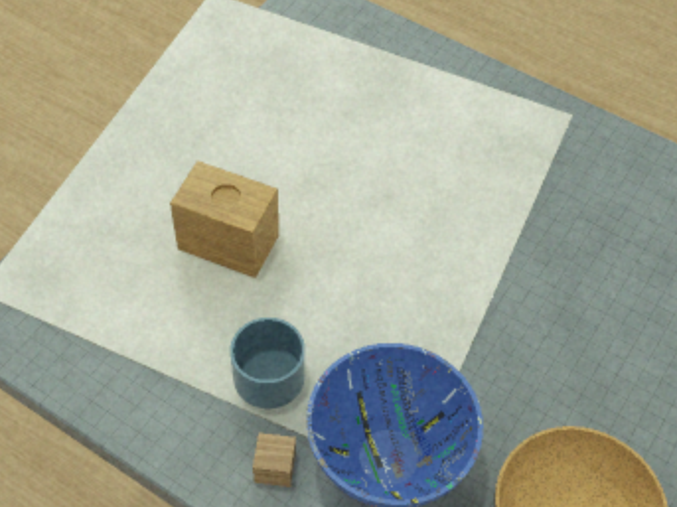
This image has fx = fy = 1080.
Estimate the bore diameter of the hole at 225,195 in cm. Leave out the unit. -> 2.5
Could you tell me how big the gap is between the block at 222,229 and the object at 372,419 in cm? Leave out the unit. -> 13.2
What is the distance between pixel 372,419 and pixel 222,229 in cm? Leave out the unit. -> 19.5
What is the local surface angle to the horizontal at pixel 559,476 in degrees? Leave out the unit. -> 0
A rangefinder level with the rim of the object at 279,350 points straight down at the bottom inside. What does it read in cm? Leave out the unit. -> 4.2
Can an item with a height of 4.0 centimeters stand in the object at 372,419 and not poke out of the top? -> Yes.
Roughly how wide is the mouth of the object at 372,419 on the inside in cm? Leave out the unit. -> 11.9
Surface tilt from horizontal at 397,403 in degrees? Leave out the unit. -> 50
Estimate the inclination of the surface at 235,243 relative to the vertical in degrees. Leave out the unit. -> 0
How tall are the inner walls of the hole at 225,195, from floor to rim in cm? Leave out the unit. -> 0.5
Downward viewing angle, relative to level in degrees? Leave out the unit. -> 56
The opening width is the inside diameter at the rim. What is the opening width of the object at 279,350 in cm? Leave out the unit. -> 5.3
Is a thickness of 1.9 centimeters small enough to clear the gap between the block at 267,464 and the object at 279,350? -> Yes.
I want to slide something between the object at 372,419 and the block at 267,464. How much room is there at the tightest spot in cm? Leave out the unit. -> 2.1
